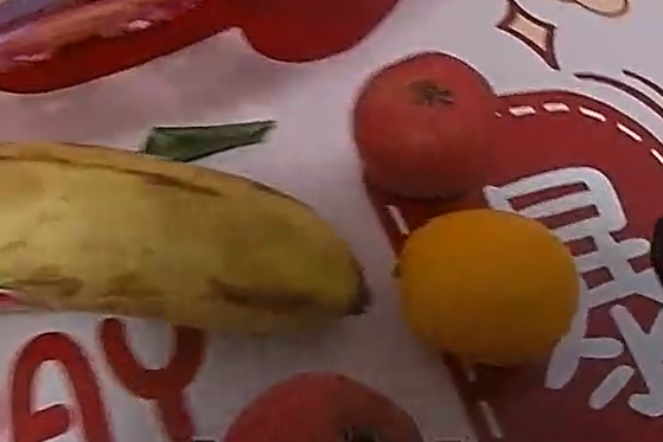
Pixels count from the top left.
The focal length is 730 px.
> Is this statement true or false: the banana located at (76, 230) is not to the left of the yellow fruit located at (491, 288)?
False.
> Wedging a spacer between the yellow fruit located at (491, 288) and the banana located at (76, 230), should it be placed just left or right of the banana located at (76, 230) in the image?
Right.
